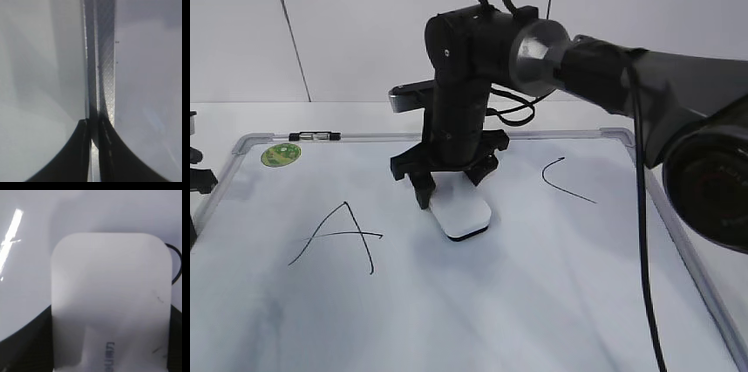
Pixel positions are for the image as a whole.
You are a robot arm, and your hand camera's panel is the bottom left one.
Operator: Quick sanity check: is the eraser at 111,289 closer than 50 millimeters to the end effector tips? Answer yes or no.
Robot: yes
